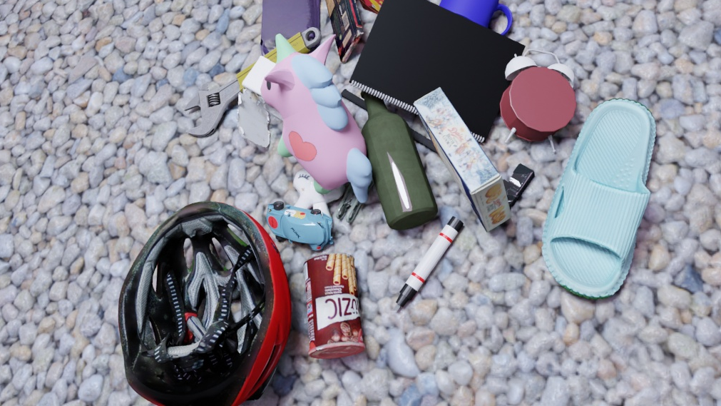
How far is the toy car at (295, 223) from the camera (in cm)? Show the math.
Edge pixels: (266, 218), (331, 233)
Physical size ≈ 9.3 cm
Apparent size = √((331 - 266)² + (233 - 218)²) = 67 px
Focal length ≈ 650 px
Distance = focal length · physical size / apparent size = 650 · 9.3 / 67 = 90.2 cm
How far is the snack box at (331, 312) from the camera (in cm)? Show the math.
Edge pixels: (332, 253), (337, 358)
Physical size ≈ 13.6 cm
Apparent size = √((337 - 332)² + (358 - 253)²) = 105 px
Distance = focal length · physical size / apparent size = 650 · 13.6 / 105 = 84.2 cm
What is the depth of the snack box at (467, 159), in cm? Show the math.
Edge pixels: (426, 94), (504, 221)
Physical size ≈ 18.8 cm
Apparent size = √((504 - 426)² + (221 - 94)²) = 149 px
Distance = focal length · physical size / apparent size = 650 · 18.8 / 149 = 82.0 cm
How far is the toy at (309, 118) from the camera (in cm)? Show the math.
Edge pixels: (279, 34), (325, 192)
Physical size ≈ 21.7 cm
Apparent size = √((325 - 279)² + (192 - 34)²) = 165 px
Distance = focal length · physical size / apparent size = 650 · 21.7 / 165 = 85.5 cm
